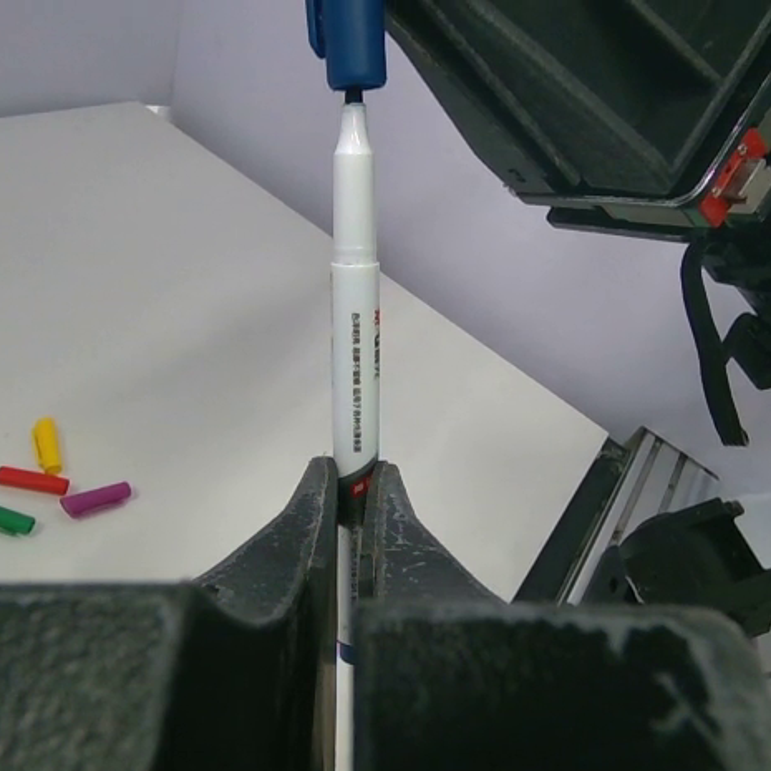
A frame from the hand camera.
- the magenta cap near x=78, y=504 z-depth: 0.403 m
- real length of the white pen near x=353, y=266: 0.086 m
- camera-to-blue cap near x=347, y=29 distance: 0.114 m
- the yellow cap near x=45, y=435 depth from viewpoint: 0.428 m
